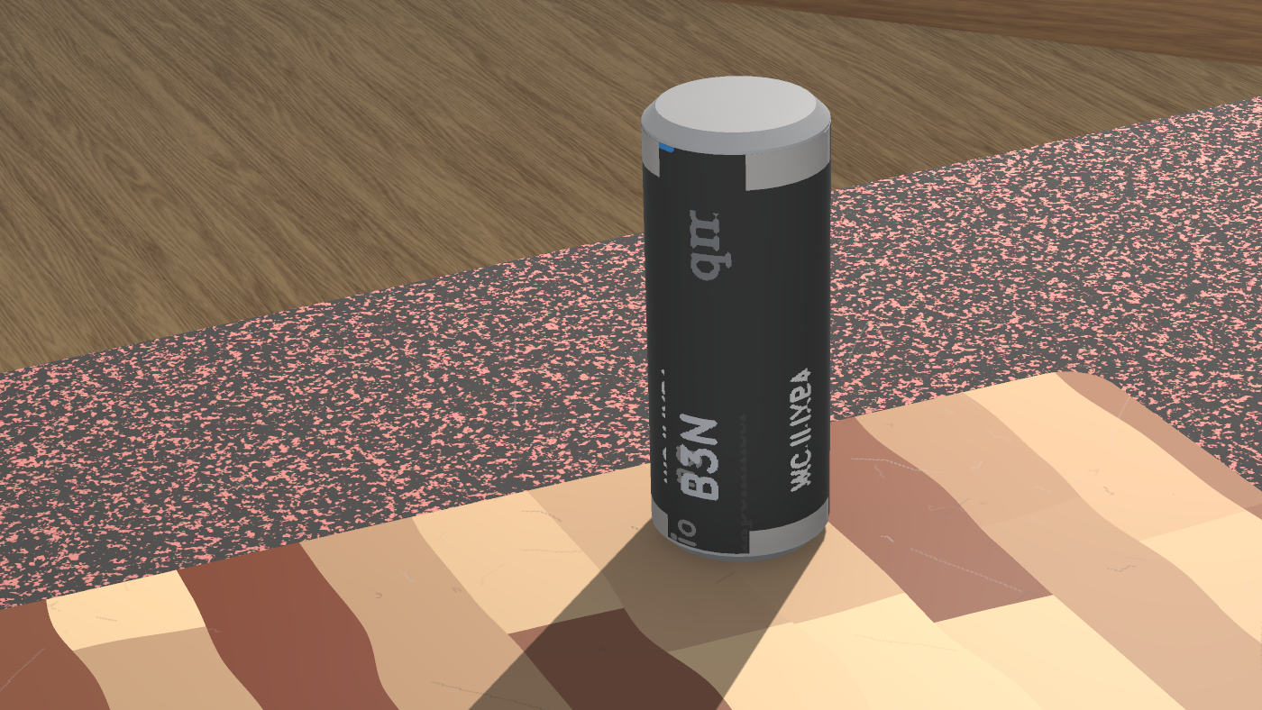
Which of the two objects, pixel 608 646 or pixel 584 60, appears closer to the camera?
pixel 608 646

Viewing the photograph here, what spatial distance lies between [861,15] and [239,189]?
3.368 feet

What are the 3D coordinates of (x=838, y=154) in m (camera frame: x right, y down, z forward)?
(0.267, -0.257, 3.698)

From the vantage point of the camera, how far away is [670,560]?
2.765 feet

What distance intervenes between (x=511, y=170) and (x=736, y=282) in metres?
2.892

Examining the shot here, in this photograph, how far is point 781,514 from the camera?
83.2 cm

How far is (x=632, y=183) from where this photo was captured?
3627 millimetres

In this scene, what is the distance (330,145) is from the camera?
377.5 cm

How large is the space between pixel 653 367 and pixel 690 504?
0.041 m

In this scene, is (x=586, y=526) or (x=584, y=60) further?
(x=584, y=60)

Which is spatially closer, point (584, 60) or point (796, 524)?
point (796, 524)

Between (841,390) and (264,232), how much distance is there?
8.610 feet

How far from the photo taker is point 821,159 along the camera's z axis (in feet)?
2.616

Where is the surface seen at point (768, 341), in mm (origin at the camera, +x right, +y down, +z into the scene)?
(39, -4, 807)

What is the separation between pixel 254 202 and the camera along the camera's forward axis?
141.87 inches

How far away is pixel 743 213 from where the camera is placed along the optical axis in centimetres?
79.0

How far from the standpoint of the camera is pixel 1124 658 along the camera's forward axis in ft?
2.584
